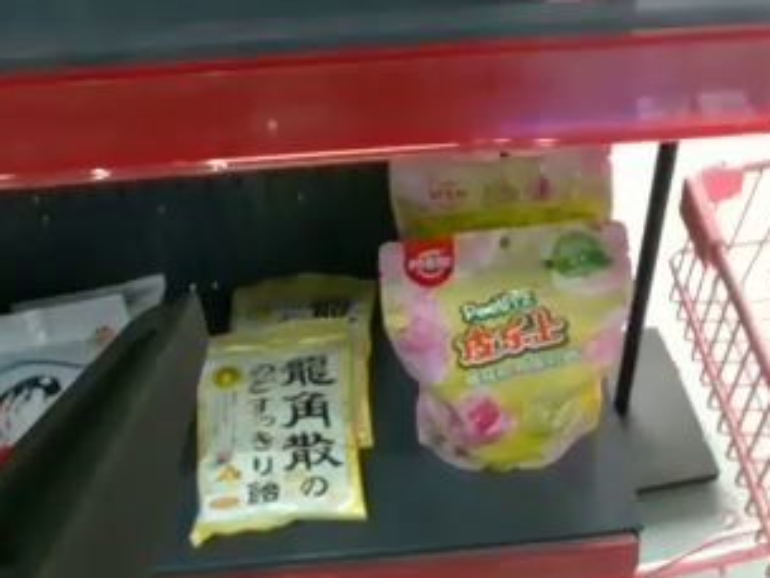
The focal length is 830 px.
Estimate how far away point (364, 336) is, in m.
0.750
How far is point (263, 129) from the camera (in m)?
0.310
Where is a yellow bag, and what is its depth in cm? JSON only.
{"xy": [276, 453], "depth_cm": 67.9}
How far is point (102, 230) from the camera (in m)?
0.745
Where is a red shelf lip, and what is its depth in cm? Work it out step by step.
Location: (46, 127)
Endpoints: (218, 62), (225, 171)
Size in pixels = sqrt((225 - 218)**2 + (171 - 62)**2) = 109 px
Actual size ~ 3.9 cm
Distance from the camera = focal length * actual size / size in pixels = 830 * 3.9 / 109 = 29.7 cm
